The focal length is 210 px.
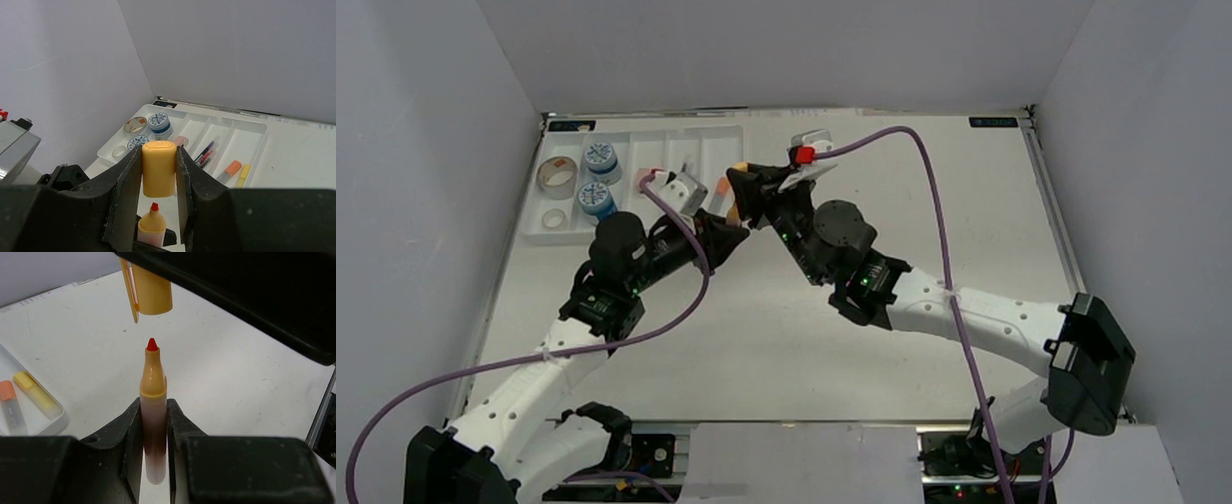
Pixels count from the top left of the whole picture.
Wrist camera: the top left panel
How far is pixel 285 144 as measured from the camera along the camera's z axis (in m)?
0.530

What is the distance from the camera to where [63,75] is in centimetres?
59.2

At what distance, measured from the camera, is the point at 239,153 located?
0.545 metres

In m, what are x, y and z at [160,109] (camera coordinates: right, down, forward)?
(-0.026, -0.071, 0.752)

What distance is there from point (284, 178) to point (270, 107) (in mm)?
253

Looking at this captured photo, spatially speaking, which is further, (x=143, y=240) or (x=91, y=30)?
(x=91, y=30)

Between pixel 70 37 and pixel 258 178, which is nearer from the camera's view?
pixel 258 178

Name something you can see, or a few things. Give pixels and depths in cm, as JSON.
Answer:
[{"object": "yellow highlighter", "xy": [243, 173], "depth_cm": 48.0}, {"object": "orange highlighter", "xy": [231, 169], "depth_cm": 49.7}]

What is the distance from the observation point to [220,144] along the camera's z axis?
581 millimetres

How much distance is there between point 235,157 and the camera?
1.763 ft

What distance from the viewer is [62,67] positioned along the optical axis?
0.586m

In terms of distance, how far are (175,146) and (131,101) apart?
70.3 cm

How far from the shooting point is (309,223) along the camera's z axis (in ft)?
0.103

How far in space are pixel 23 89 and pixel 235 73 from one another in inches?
23.11

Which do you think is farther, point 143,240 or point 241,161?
point 241,161

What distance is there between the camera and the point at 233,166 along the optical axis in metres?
0.501

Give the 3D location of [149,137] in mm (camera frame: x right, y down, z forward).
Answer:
(-62, 29, 684)

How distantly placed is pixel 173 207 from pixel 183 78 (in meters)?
0.456
